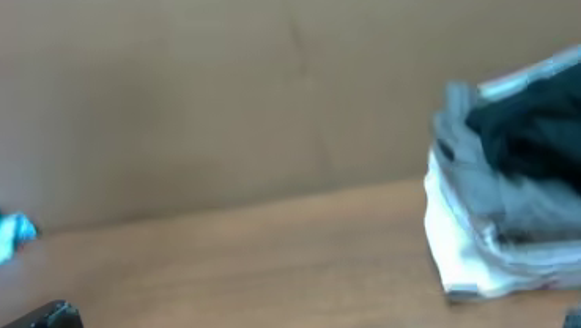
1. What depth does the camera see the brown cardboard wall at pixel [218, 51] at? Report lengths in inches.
Depth: 24.9 in.
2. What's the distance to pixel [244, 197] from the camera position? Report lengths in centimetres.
Roughly 70.6 cm from the viewpoint.
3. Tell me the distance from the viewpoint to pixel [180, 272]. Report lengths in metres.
Roughly 0.571 m.
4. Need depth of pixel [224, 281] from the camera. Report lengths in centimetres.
53.0 cm from the camera.
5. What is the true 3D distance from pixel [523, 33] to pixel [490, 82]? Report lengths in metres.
It comes to 0.067 m.
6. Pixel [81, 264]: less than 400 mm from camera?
No.
